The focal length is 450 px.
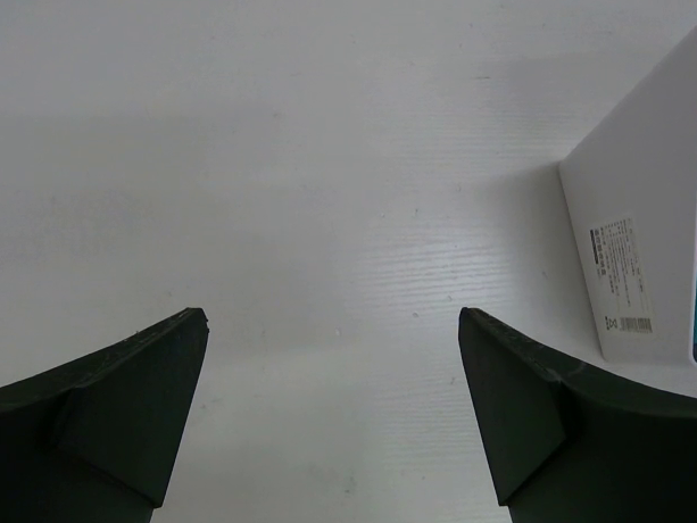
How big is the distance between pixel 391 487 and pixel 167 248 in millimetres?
198

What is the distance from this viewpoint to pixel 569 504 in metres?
0.076

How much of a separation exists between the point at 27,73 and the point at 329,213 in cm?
22.9

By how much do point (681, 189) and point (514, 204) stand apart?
0.105 metres

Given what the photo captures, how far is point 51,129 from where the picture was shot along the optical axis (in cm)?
29.4

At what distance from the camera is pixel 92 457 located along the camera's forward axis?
83 mm

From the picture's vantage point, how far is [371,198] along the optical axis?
29.4 cm

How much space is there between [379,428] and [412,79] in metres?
0.236

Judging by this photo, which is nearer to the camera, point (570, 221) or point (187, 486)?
point (187, 486)

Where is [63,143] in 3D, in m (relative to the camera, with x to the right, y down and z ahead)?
(-0.189, -0.078, 0.292)

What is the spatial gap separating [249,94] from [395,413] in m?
0.231

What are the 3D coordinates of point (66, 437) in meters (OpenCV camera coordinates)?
(-0.049, 0.030, 0.075)

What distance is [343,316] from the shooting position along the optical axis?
0.904ft

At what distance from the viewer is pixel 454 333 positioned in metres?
0.277

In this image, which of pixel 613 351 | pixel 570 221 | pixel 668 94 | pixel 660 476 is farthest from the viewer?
pixel 570 221

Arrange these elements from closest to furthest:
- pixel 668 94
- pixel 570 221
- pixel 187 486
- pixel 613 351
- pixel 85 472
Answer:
pixel 85 472
pixel 668 94
pixel 187 486
pixel 613 351
pixel 570 221

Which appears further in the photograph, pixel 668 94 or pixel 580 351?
pixel 580 351

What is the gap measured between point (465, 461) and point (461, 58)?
0.894ft

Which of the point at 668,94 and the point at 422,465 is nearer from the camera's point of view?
the point at 668,94

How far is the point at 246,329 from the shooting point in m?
0.271

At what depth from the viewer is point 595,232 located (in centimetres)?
27.2

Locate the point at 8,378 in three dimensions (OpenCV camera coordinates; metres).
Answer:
(-0.200, 0.069, 0.257)

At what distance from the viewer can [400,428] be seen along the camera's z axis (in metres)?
0.262
